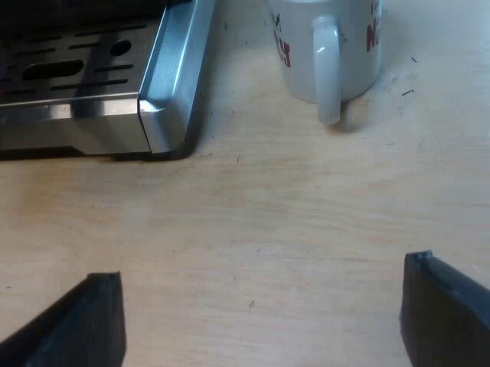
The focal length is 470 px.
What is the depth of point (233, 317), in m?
0.293
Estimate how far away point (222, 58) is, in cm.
43.3
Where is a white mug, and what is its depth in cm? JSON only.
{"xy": [325, 46], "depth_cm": 29.6}
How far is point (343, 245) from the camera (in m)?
0.305
